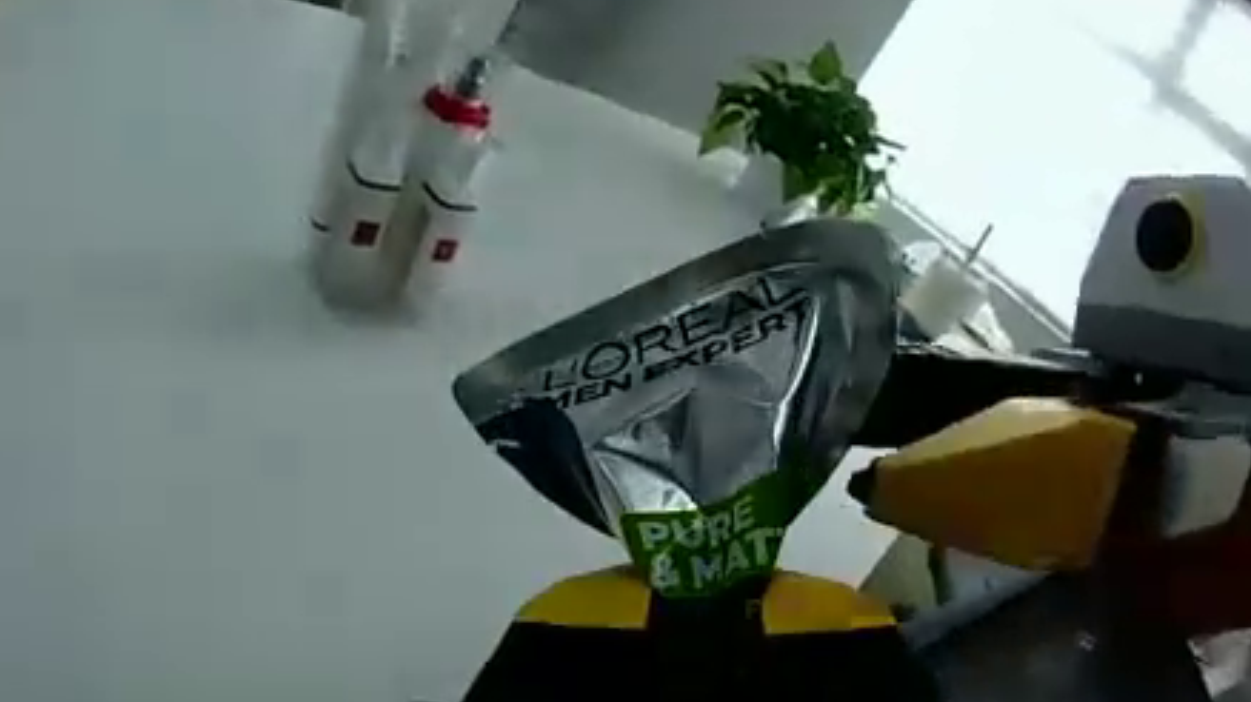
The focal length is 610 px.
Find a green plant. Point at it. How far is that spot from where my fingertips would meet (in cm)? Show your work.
Where the fingertips would meet: pixel (683, 519), depth ~ 12.4 cm
Green plant: pixel (804, 115), depth ~ 113.7 cm
Forward = object depth - fingertip depth = 113.7 - 12.4 = 101.3 cm
Right of the fingertips ~ 21.5 cm
Down from the fingertips ~ -38.5 cm
Total distance = sqrt(forward**2 + right**2 + down**2) = sqrt(101.3**2 + 21.5**2 + (-38.5)**2) = 110.5 cm
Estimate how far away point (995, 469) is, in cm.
8.3
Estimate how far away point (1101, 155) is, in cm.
199.0
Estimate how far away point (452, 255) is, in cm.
33.1
